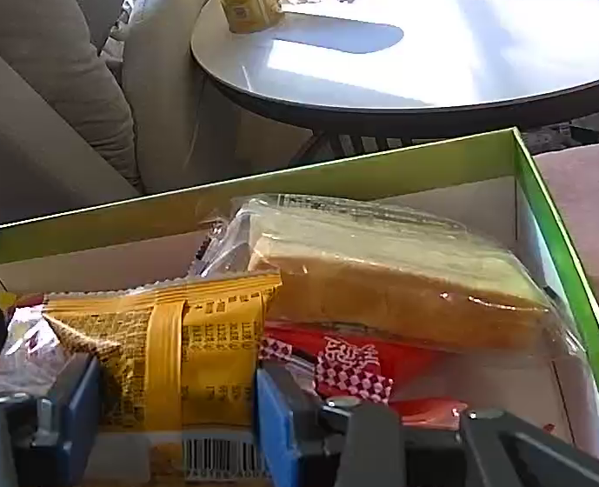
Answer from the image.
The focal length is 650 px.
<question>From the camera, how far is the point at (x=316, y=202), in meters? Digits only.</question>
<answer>0.267</answer>
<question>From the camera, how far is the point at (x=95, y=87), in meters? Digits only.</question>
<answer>0.614</answer>
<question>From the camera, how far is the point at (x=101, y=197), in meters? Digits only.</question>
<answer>0.649</answer>
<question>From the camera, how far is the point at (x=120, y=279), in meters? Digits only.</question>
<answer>0.312</answer>
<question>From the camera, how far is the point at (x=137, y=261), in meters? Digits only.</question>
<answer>0.308</answer>
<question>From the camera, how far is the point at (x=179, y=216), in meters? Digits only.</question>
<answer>0.297</answer>
